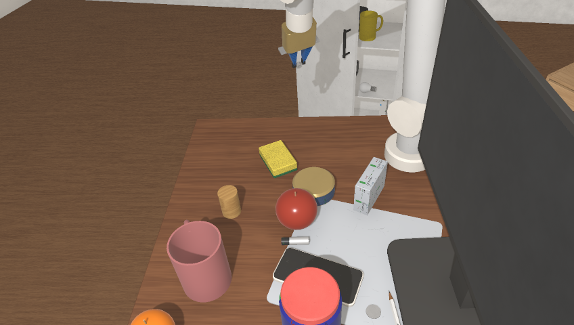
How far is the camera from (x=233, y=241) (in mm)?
786

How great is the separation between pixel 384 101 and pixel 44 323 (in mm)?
1777

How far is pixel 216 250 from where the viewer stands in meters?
0.641

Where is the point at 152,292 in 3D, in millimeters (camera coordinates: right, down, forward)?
(-230, 223, 718)

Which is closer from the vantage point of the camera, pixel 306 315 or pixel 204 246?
pixel 306 315

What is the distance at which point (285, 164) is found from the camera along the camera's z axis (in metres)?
0.894

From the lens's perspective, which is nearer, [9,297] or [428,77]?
[428,77]

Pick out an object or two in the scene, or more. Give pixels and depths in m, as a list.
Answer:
- box (369, 185): 0.769 m
- can (316, 183): 0.830 m
- coin (373, 311): 0.663 m
- jar (310, 298): 0.531 m

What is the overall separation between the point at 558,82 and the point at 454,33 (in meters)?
1.067

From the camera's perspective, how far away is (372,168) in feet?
2.626

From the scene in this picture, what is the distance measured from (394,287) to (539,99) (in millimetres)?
406

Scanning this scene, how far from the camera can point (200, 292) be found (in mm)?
676

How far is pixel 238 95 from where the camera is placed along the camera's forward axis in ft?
8.420

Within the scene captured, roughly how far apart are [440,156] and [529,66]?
0.278 meters

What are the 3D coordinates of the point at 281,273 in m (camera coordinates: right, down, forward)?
(-0.010, 0.191, 0.717)

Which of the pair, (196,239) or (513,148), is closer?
(513,148)

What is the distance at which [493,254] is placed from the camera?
1.640 feet

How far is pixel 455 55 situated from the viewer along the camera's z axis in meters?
0.587
